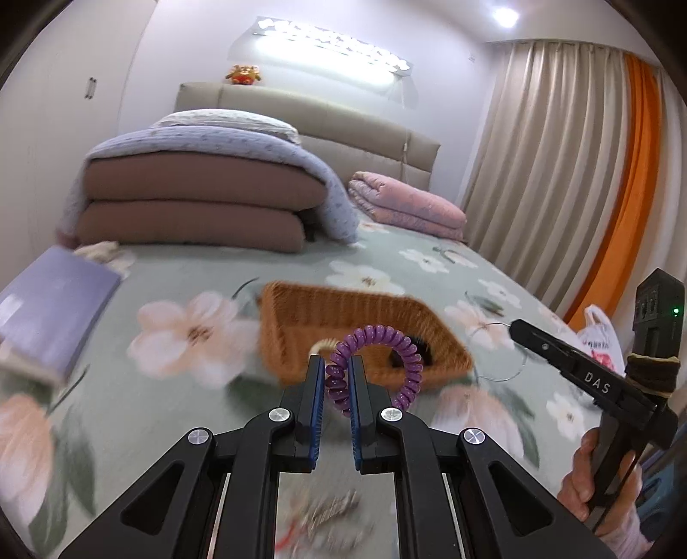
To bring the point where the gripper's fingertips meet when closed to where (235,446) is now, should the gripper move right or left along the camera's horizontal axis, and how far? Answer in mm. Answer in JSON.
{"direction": "left", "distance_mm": 31}

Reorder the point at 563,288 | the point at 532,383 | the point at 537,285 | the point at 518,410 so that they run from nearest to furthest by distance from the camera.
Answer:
1. the point at 518,410
2. the point at 532,383
3. the point at 563,288
4. the point at 537,285

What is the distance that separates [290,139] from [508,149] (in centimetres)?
169.5

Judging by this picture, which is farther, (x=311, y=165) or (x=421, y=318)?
(x=311, y=165)

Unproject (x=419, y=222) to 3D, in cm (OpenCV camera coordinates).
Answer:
(43.9, -38.8, 135.7)

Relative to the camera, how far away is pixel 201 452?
0.190ft

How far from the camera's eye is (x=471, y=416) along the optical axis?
1.079 ft

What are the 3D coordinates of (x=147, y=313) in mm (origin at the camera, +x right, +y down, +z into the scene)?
(-300, 30, 337)

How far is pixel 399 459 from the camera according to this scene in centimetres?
6.5

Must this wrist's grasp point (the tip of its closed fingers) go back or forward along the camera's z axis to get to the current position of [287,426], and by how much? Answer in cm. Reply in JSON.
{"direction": "back", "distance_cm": 5.5}

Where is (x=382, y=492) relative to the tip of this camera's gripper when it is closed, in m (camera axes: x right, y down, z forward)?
(0.046, 0.169, 0.084)

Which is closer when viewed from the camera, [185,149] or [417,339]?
[417,339]

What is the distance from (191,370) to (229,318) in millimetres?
120

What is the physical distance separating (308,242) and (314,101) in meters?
1.243

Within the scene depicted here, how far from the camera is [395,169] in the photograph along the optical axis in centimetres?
176.5

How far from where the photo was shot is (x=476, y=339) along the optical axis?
1.751ft

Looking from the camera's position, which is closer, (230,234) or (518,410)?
(518,410)

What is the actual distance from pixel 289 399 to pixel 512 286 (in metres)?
1.284

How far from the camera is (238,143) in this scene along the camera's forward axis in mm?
507

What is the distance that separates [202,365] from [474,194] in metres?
2.399

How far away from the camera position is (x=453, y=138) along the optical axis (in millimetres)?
1881

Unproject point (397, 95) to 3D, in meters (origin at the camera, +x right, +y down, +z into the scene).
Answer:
(0.461, -1.551, 1.606)

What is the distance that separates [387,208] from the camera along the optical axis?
1294 mm

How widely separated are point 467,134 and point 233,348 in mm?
2544

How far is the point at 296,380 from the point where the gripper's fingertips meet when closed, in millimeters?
135

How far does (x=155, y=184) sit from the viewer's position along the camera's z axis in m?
0.457

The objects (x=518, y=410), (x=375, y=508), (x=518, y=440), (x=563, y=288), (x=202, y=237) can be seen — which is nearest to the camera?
(x=375, y=508)
